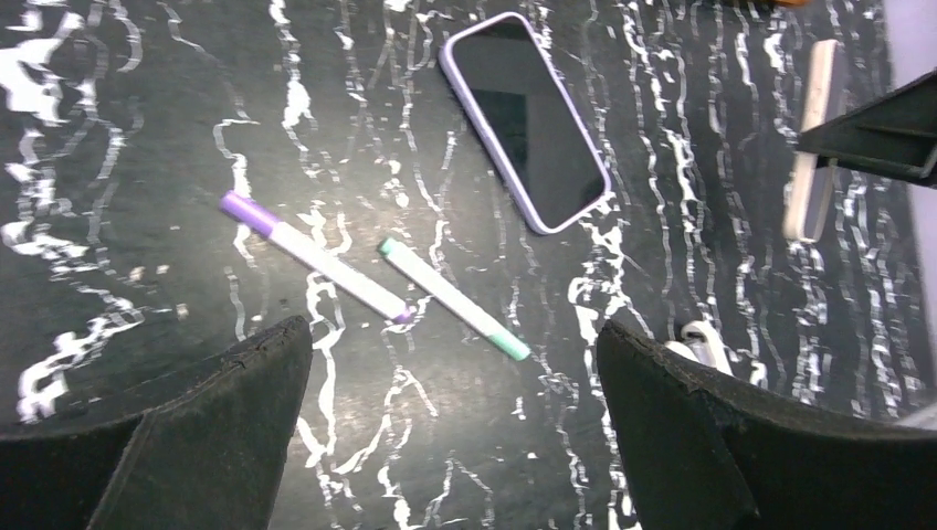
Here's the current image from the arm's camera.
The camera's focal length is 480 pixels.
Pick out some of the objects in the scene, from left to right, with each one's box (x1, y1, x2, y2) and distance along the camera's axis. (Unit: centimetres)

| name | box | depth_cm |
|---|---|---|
| purple and white marker | [220, 191, 413, 324] | 26.9 |
| green and white marker | [378, 237, 530, 361] | 29.4 |
| purple smartphone | [440, 12, 611, 234] | 33.0 |

